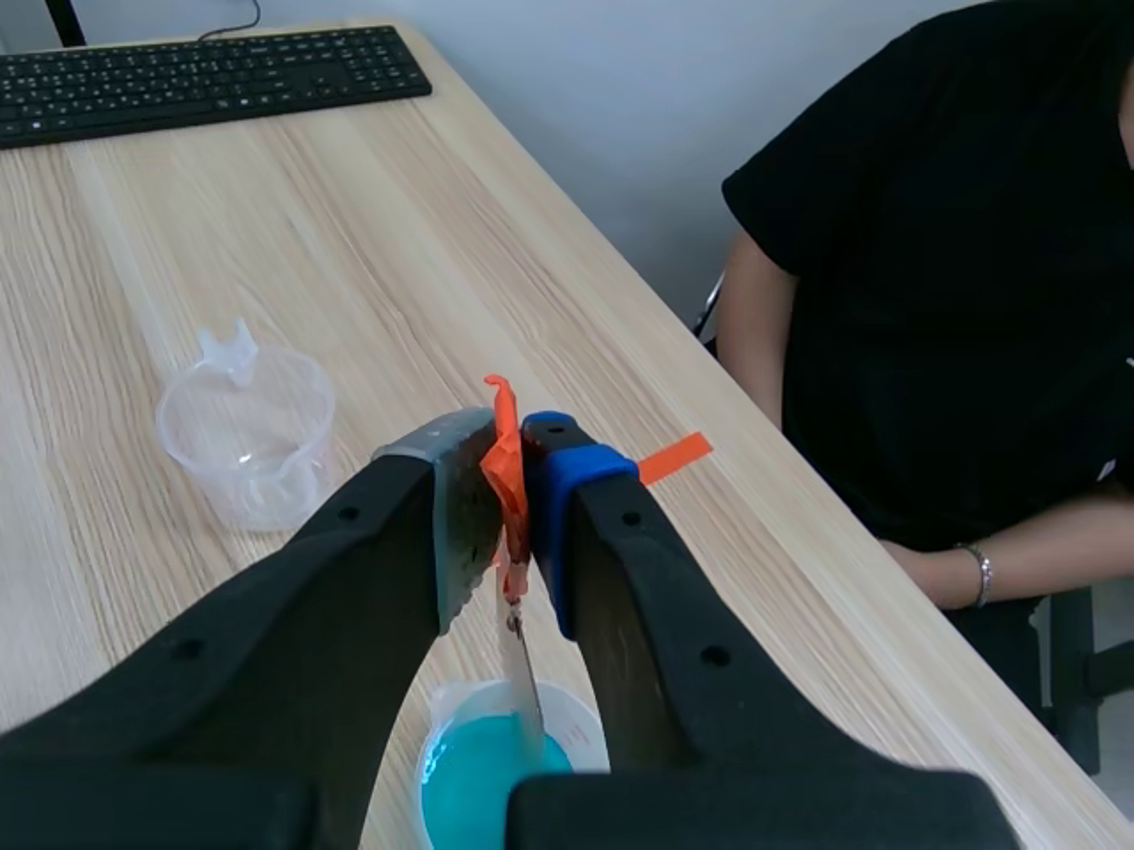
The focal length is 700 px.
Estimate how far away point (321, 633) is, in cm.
7.5
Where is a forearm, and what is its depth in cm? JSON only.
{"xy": [757, 293], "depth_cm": 74.5}
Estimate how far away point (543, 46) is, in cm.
82.3
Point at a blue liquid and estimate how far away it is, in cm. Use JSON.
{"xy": [479, 760], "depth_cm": 36.0}
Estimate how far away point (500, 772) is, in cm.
36.0
